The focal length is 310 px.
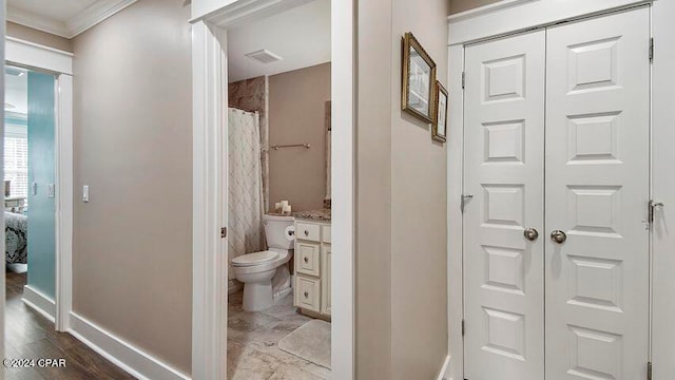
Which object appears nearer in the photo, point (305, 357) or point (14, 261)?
point (305, 357)

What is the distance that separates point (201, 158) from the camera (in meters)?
1.62

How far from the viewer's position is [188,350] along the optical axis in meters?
1.70

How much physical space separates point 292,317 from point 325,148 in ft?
5.40

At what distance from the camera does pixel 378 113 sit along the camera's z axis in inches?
45.3

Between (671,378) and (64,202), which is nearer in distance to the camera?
(671,378)

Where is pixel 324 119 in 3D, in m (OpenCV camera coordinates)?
(-0.14, -0.73, 3.25)

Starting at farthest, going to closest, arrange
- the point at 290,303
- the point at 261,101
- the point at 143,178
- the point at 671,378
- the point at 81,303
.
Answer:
1. the point at 261,101
2. the point at 290,303
3. the point at 81,303
4. the point at 143,178
5. the point at 671,378

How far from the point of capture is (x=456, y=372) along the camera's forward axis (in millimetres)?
1895

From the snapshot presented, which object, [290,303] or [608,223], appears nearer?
[608,223]

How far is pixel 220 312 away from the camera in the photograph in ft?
5.47

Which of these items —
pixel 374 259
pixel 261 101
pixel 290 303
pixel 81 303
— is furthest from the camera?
pixel 261 101

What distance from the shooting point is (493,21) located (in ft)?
5.68

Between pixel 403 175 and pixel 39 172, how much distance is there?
3.39 meters

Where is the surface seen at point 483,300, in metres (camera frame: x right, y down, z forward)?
(0.85, 0.64, 1.82)

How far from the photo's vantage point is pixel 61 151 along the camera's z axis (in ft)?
8.02

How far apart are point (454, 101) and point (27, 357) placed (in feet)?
10.8

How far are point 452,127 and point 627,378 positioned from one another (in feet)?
4.90

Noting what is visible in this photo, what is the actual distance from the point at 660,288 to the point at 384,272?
1309 mm

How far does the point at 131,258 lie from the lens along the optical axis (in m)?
2.04

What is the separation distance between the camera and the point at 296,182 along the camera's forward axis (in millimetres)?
3453

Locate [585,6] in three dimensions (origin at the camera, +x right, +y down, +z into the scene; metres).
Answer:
(1.21, -0.89, 1.52)

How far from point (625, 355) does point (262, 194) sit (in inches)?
124
